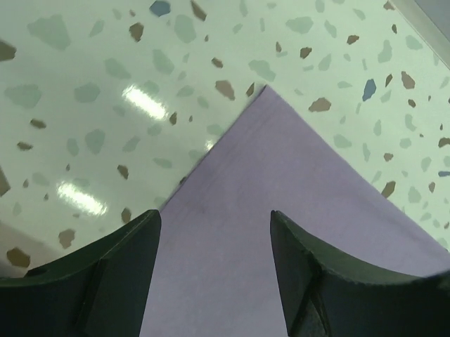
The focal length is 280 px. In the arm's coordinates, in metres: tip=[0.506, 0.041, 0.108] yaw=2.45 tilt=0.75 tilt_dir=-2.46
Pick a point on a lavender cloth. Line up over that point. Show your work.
Lavender cloth: at (214, 288)
Going straight down, the gripper lands at: (199, 187)
Gap right in the picture: about 0.014 m
Gap up in the picture: about -0.097 m
Picture right, in the arm's axes = (cos(yaw), sin(yaw)) = (cos(2.45), sin(2.45)) = (-0.770, 0.638)
Picture up, in the arm's axes = (-sin(yaw), cos(yaw)) = (-0.638, -0.770)
Move = gap right * picture right + gap up * picture up = 0.014 * (-0.770, 0.638) + (-0.097) * (-0.638, -0.770) = (0.051, 0.084) m
Target = tip + move = (0.506, 0.041) + (0.051, 0.084) = (0.557, 0.125) m
Distance to move = sqrt(0.051^2 + 0.084^2) = 0.098 m
Lined up before moving (within 0.02 m)? 0.098 >= 0.02, so no
